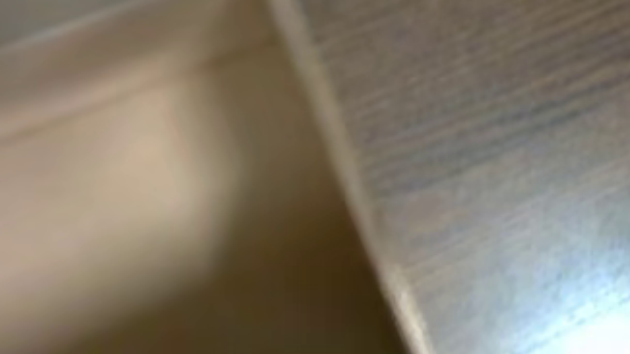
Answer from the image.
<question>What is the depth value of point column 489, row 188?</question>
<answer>Roughly 23.4 cm</answer>
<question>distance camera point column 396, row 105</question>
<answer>Roughly 23.0 cm</answer>
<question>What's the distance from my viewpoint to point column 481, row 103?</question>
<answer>Roughly 23.0 cm</answer>
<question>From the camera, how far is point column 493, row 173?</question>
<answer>Roughly 23.3 cm</answer>
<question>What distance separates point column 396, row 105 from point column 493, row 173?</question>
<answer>Roughly 4.5 cm</answer>
